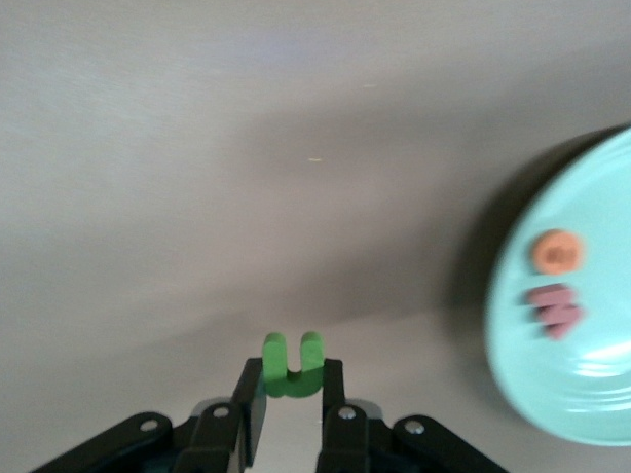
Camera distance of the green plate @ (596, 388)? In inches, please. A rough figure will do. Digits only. 10
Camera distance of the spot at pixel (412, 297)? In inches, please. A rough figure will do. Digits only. 9
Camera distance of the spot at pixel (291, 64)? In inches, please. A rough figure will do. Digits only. 7
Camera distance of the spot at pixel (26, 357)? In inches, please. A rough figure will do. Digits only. 9
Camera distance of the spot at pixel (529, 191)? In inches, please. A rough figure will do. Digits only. 8
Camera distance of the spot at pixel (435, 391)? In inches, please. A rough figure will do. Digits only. 10
